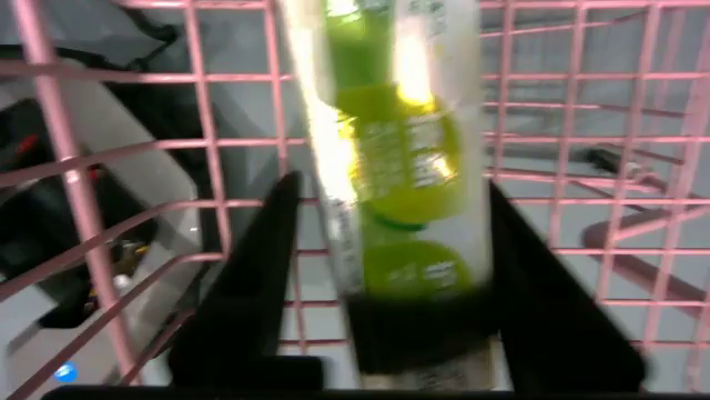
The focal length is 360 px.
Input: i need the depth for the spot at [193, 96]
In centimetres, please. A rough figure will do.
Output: Approximately 71 centimeters
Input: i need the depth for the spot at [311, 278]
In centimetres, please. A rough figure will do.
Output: Approximately 77 centimeters
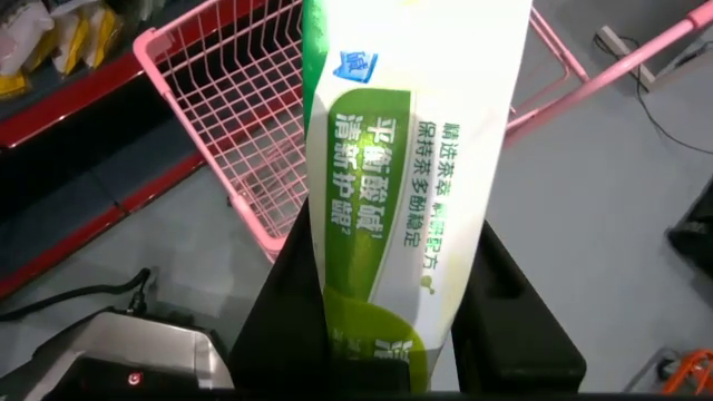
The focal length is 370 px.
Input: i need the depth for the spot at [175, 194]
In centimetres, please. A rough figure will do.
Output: Approximately 106 centimeters
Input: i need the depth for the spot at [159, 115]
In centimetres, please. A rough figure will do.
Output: Approximately 98 centimeters
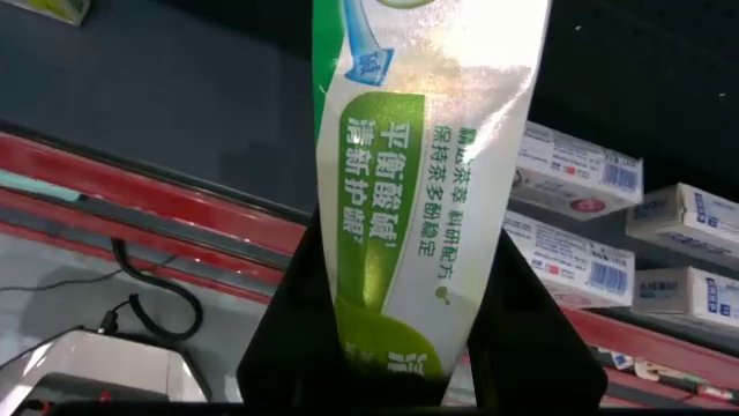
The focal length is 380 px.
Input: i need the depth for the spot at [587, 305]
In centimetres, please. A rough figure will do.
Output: Approximately 32 centimeters
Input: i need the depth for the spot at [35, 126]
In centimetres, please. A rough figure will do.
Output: Approximately 26 centimeters
